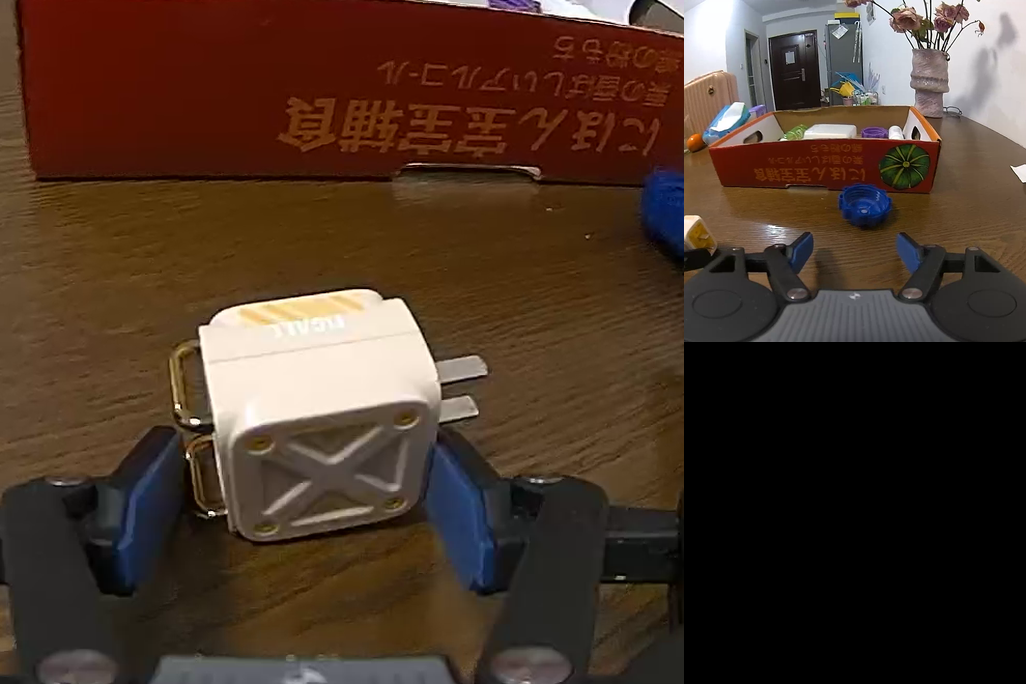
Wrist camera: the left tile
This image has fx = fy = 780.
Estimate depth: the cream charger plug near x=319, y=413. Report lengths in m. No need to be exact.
Close to 0.13 m.
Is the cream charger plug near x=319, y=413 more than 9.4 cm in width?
nope
